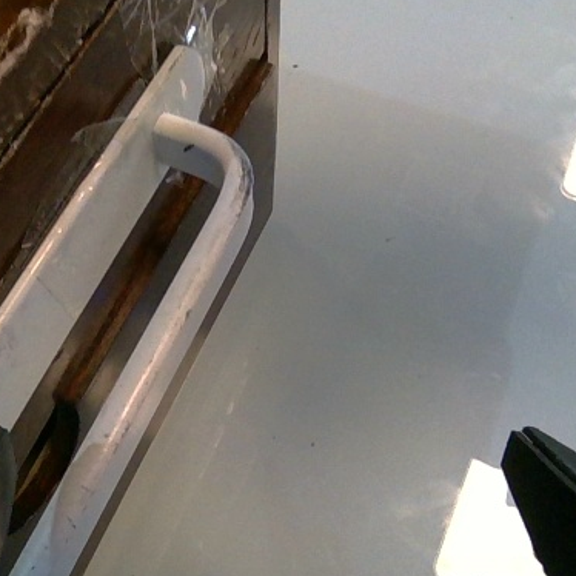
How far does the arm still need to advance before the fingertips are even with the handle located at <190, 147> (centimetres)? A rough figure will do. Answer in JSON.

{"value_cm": 8}

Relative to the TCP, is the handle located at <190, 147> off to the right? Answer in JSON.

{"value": false}

